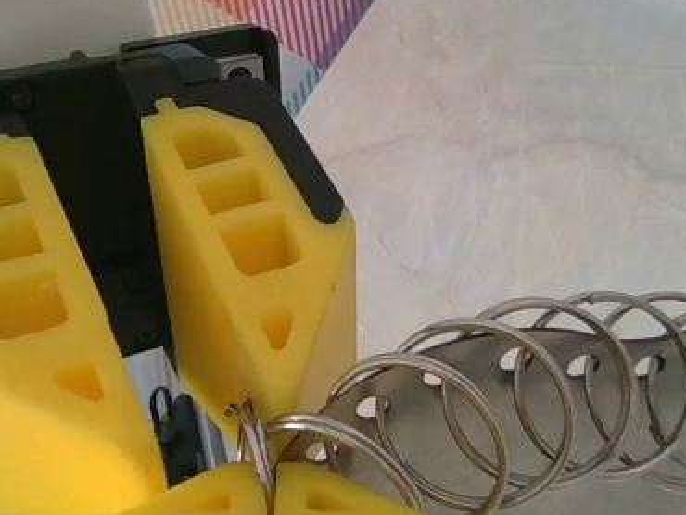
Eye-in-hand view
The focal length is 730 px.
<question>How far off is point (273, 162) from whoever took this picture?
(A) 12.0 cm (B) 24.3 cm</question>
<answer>A</answer>
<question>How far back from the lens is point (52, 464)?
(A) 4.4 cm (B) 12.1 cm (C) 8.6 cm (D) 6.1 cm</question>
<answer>C</answer>
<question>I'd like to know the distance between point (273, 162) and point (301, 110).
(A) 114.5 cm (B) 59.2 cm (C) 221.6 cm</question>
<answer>B</answer>
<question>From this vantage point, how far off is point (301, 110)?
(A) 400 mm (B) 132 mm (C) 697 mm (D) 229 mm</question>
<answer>C</answer>
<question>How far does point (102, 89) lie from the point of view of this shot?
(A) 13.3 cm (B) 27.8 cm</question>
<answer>A</answer>
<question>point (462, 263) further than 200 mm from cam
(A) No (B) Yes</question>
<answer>B</answer>
